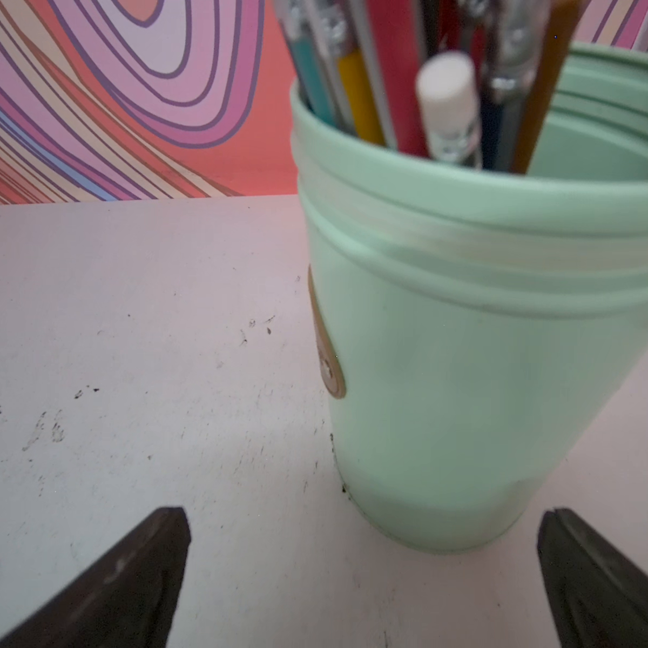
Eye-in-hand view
**Sideways, where's the mint-green cup compared to the fingertips?**
Should be 22 mm to the right.

**Up or down, going by the wrist camera, to point the end effector at the mint-green cup?**
That's a move up.

**the depth at the mint-green cup?**
Its depth is about 64 mm.

